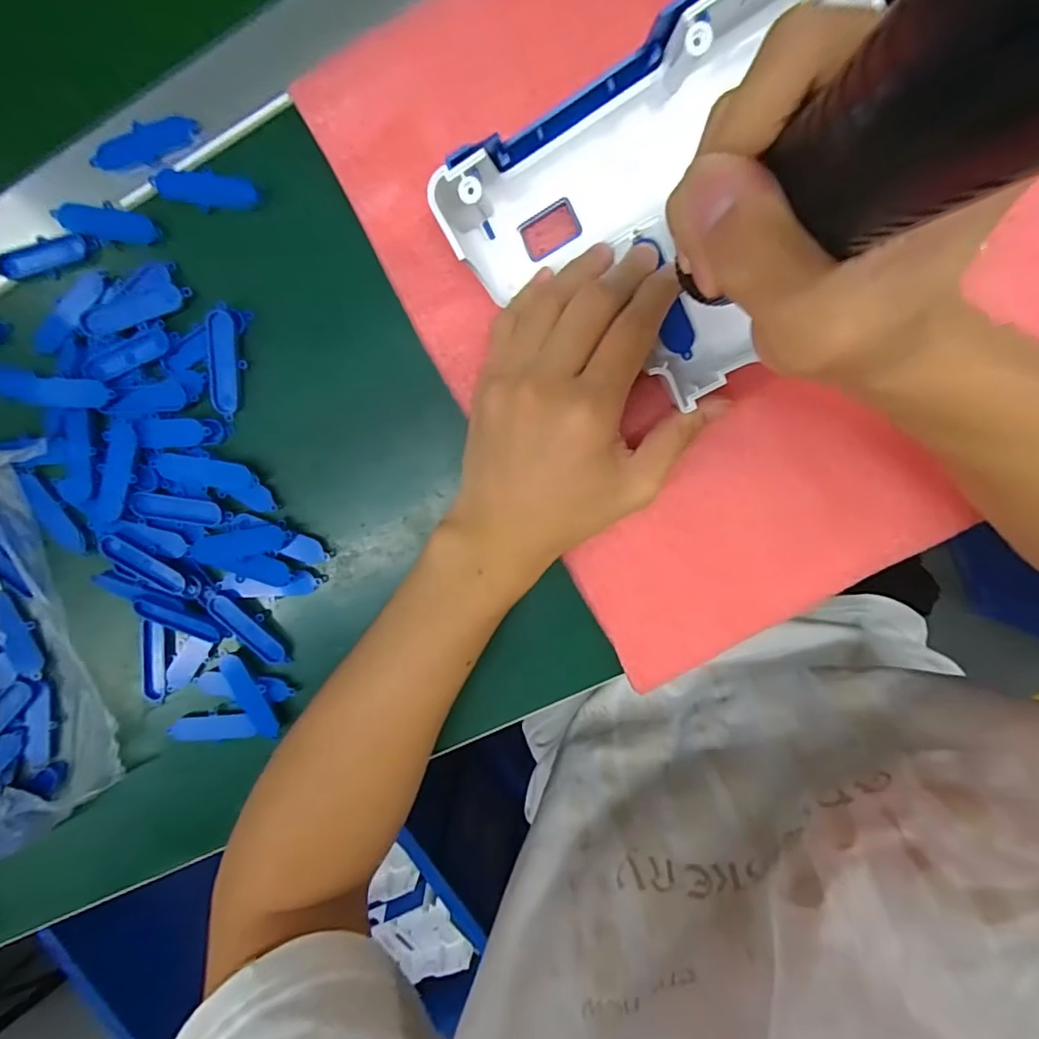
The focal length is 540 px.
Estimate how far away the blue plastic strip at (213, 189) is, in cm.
27.0
